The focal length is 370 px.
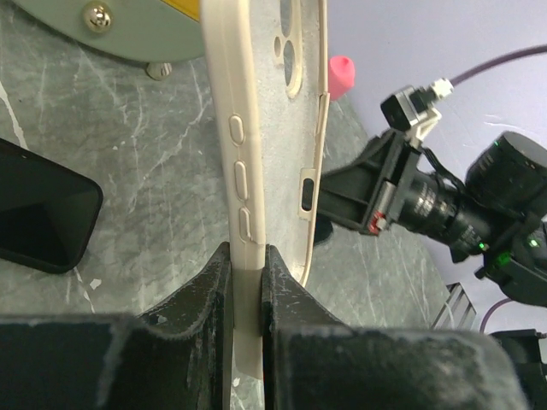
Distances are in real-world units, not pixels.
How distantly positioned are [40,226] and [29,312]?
0.055 m

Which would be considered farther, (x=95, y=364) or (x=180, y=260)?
(x=180, y=260)

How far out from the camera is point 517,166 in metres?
0.299

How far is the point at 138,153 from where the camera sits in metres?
0.335

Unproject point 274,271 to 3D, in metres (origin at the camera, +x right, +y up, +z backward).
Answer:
(0.000, -0.020, -0.110)

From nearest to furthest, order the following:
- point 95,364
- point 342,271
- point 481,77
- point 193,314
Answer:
point 95,364 → point 193,314 → point 342,271 → point 481,77

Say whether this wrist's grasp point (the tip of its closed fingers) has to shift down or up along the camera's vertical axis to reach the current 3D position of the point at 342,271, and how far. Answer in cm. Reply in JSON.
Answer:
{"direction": "down", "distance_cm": 6.8}

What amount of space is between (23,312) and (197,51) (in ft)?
0.847

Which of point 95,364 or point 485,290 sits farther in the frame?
point 485,290

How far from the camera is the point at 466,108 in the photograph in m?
0.667

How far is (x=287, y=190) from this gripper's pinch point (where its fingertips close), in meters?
0.029

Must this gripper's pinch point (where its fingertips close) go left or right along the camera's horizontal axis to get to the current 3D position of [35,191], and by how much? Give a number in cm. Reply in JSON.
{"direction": "left", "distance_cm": 15.5}

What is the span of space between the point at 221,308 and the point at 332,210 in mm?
267

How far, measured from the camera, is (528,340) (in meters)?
0.425

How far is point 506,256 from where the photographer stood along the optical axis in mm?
333

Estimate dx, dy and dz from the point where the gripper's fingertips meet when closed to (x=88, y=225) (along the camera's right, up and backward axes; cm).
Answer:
(-12.6, 0.4, -11.6)

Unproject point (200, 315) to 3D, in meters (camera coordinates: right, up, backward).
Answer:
(-0.016, -0.024, -0.078)

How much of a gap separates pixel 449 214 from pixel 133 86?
12.95 inches

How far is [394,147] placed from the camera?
0.341 meters

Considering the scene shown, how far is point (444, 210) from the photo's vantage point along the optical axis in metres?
0.343

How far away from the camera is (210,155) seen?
0.399 m

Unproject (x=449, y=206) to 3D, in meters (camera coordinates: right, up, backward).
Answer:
(0.163, -0.001, -0.343)

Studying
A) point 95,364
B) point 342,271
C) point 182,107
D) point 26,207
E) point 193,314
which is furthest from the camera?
point 342,271

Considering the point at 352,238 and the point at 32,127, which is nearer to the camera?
the point at 32,127

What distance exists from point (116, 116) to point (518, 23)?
0.638 m

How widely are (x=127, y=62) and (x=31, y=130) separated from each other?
5.27 inches

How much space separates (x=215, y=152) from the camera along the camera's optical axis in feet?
1.335
